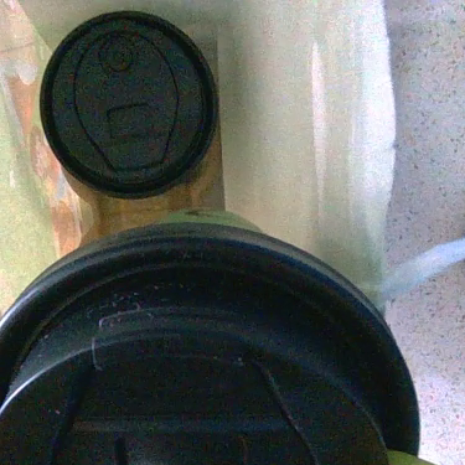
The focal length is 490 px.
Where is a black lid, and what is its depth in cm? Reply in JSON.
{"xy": [129, 92], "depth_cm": 22.9}
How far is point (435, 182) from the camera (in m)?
0.363
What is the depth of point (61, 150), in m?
0.238
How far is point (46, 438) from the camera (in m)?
0.074
